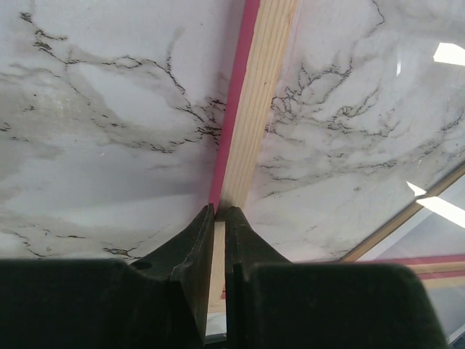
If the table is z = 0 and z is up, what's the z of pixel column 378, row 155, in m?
0.000m
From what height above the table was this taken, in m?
0.137m
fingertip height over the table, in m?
0.022m
